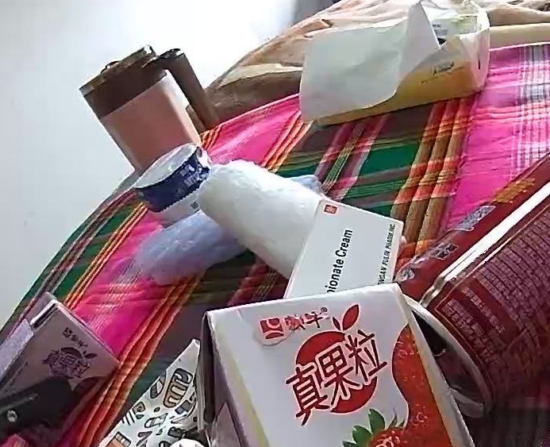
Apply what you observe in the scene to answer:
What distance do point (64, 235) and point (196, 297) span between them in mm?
1207

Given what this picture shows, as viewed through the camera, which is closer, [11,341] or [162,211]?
[11,341]

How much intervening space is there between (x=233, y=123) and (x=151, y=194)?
0.850 feet

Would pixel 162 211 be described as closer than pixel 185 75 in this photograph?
Yes

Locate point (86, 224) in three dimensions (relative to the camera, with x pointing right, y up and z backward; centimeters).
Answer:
(-21.1, 0.8, -52.4)

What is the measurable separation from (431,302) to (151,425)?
11.4 cm

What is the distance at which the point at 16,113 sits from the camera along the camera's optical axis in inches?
48.88

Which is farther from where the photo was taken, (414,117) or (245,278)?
(414,117)

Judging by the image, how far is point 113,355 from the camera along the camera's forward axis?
0.863 feet

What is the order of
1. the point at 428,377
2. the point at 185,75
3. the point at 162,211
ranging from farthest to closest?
the point at 185,75
the point at 162,211
the point at 428,377

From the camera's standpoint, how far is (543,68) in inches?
12.76

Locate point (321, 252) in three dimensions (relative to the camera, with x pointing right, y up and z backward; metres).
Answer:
(0.017, -0.011, -0.180)

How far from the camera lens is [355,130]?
36.6 cm

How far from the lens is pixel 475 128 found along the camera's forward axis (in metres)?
0.286

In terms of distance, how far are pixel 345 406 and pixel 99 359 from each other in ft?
0.655

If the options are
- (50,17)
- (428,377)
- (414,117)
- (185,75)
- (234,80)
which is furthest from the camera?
(50,17)

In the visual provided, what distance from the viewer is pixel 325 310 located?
10.8 centimetres

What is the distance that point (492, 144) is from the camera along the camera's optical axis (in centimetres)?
26.1

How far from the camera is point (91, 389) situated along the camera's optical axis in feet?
0.833

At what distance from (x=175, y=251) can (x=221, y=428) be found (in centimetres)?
18.3

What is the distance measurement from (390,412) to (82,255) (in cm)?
41.2

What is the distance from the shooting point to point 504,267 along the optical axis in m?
0.118

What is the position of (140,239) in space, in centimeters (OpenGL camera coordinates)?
(-11.2, -0.9, -40.0)
